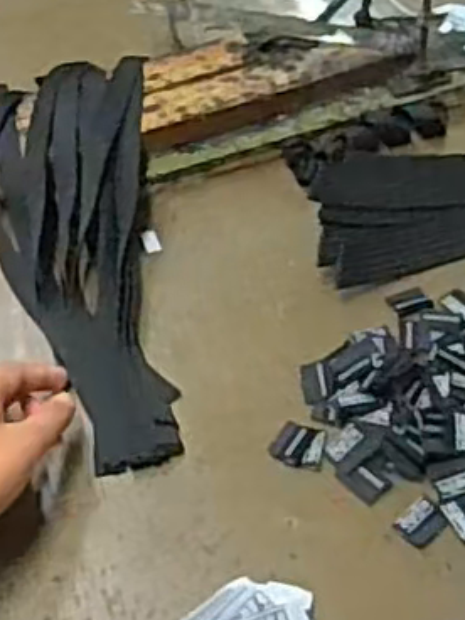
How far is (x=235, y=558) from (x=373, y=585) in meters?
0.07

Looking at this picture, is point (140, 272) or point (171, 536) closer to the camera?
point (171, 536)

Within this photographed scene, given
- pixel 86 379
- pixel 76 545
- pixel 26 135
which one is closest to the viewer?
pixel 76 545

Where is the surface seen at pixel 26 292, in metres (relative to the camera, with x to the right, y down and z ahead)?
(-0.126, -0.011, 0.610)

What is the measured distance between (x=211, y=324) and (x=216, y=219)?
0.09 m

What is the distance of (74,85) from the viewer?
68.1cm

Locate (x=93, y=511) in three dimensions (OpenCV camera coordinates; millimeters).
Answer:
(-71, 102, 527)

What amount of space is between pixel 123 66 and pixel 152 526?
1.082ft

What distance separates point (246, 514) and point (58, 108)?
305 mm

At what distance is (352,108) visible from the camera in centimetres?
71.1

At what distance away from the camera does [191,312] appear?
0.61 m

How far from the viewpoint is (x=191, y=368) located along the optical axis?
58.4 cm

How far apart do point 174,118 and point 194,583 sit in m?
0.31

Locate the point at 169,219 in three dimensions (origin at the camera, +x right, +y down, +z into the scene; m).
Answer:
(-0.043, -0.061, 0.664)

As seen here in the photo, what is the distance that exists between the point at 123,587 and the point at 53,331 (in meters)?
0.16

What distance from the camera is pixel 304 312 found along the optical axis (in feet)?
1.99

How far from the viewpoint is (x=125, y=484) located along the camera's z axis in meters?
0.54

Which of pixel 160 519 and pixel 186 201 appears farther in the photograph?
pixel 186 201

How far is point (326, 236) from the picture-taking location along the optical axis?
62.4 centimetres

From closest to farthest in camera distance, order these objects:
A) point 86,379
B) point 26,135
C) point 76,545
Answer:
point 76,545, point 86,379, point 26,135

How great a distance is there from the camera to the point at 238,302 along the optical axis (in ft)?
2.02

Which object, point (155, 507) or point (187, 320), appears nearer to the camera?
point (155, 507)

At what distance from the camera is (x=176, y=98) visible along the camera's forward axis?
68.7 centimetres
